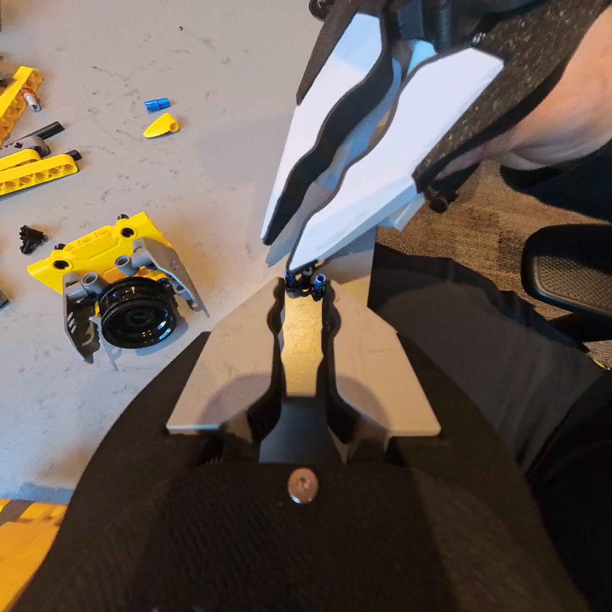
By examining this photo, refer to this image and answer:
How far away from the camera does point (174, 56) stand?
19.3cm

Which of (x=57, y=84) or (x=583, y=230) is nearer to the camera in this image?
(x=57, y=84)

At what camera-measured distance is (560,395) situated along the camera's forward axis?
23.3 cm

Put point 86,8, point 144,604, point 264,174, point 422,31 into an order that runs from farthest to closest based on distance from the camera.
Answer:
point 86,8
point 264,174
point 422,31
point 144,604

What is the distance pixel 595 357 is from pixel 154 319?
49.64 inches

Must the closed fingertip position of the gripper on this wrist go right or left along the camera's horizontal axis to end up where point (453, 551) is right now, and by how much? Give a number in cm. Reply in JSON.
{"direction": "right", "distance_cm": 2.4}

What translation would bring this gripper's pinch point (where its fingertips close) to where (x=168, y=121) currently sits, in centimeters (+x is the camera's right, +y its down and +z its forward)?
(-9.1, -10.7, 1.8)

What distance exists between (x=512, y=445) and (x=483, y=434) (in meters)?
0.23

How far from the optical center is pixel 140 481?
5.4 cm

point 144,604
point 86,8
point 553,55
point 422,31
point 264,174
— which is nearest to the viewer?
point 144,604

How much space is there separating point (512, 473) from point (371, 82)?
5.48 inches

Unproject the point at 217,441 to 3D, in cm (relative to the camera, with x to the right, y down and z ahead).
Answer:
(-2.2, 3.3, 6.3)

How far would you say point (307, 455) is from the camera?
5.26 inches

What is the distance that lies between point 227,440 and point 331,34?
16.2 cm

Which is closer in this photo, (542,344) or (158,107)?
(158,107)

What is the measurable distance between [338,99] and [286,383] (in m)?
0.14

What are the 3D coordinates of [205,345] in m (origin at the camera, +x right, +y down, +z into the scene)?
(-0.034, 0.014, 0.088)

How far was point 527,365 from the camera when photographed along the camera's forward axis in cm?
24.0

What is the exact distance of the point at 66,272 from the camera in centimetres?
12.3

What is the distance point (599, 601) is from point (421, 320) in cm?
19.9

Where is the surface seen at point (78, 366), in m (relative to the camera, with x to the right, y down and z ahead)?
(-0.121, 0.032, 0.137)

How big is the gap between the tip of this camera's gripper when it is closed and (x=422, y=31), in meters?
0.12

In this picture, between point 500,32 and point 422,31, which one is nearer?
point 500,32

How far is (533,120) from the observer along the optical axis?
0.11 meters

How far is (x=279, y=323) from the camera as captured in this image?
11.2cm

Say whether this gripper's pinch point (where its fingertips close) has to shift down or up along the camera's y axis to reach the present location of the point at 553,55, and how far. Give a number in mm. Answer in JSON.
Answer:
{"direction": "up", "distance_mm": 58}

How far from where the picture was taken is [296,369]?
0.14 meters
